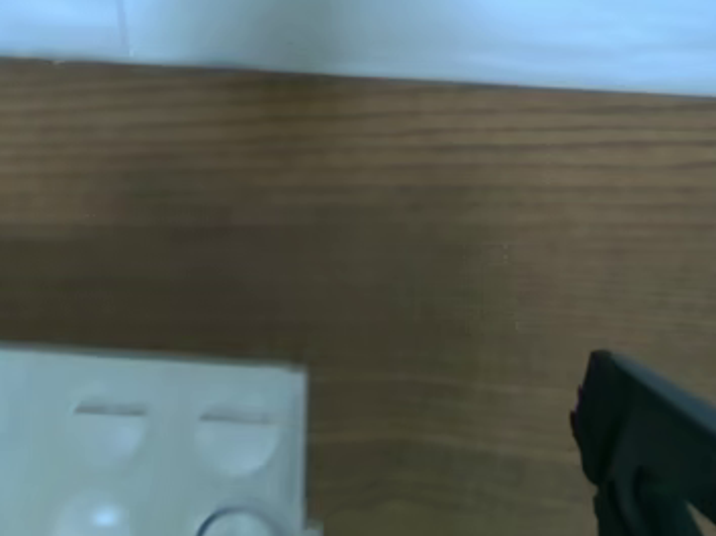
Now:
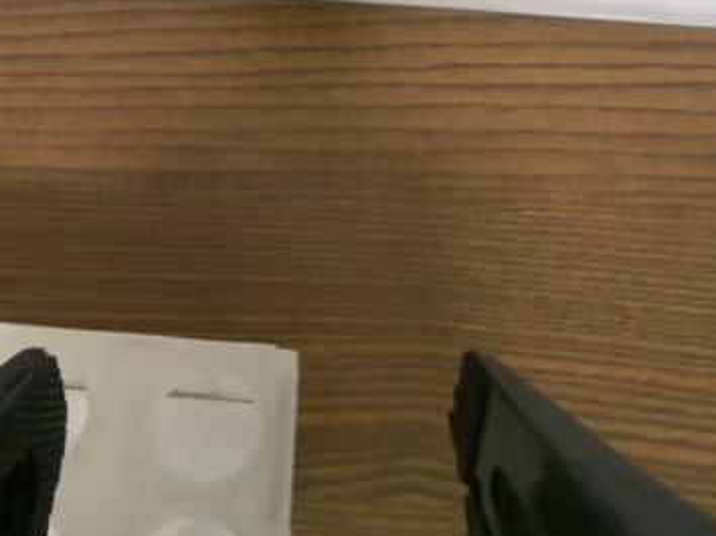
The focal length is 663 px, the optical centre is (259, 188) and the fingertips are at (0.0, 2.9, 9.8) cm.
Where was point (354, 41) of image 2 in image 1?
[342, 110]
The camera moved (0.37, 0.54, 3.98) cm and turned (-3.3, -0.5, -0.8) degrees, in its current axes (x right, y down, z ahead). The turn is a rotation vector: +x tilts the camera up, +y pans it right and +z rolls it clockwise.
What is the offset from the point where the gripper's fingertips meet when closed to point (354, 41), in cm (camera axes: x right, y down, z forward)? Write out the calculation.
In image 1: (342, 110)
Lens distortion: small
Corrected for the turn = (342, 110) rotated by (3.3, 0.5, 0.8) degrees = (350, 72)
Shift in y = 72 - 41 = 31 px
Pixels from centre = 72 - 188 = -116 px
Depth = (focal length × move down - pixels from centre × move ahead) / shift = (663 × 0.54 - (-116) × 3.98) / 31 = (358.02 - (-461.68)) / 31 = 819.7 / 31 = 26.4 cm
Right of the camera = (x - centre x) × depth / focal length = (354 - 259) × 26.4 / 663 = 3.8 cm
Down from the camera = (y - centre y) × depth / focal length = (41 - 188) × 26.4 / 663 = -5.9 cm
Offset = (right, down, depth) - fingertips = (3.8, -5.9, 26.4) - (0.0, 2.9, 9.8) = (3.8, -8.8, 16.6) cm
Would closing now pinch that exact spot? no
